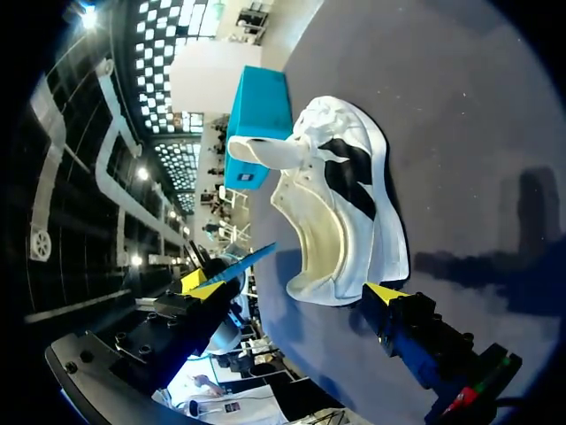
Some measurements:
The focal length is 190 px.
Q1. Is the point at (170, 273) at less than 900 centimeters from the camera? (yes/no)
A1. yes

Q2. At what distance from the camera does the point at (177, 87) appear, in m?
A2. 3.52 meters

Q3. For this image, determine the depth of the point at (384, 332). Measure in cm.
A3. 7 centimeters

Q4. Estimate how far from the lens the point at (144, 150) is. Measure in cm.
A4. 497 centimeters

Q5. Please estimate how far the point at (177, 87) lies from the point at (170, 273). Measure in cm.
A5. 621 centimeters

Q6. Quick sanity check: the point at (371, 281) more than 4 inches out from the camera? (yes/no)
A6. yes

